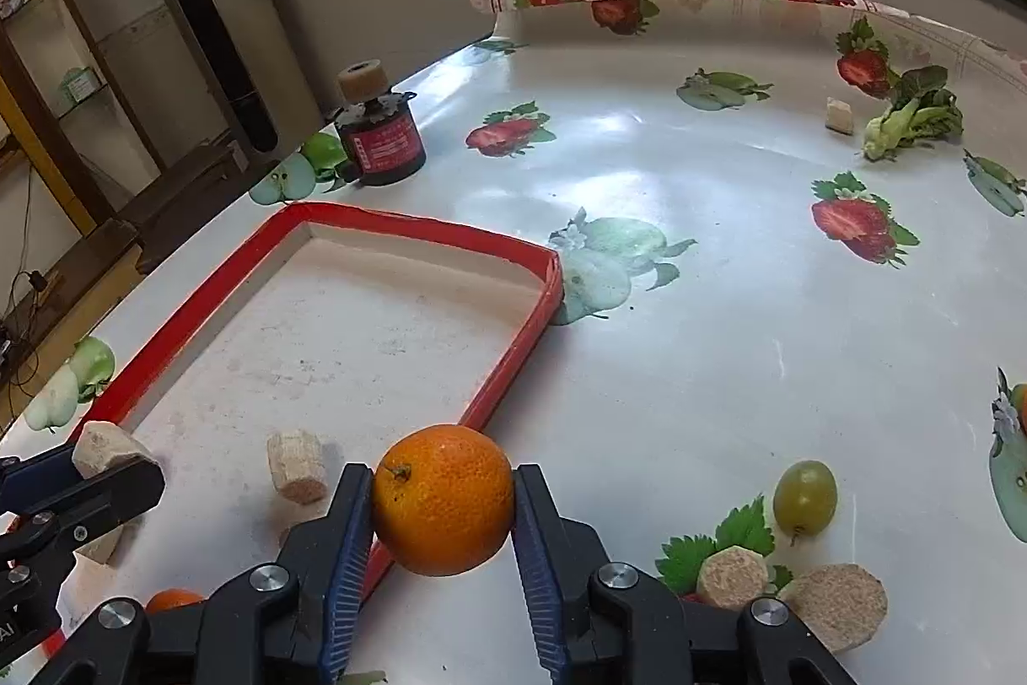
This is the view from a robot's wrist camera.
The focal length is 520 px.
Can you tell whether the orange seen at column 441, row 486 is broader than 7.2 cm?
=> No.
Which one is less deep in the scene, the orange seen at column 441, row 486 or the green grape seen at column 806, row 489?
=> The orange.
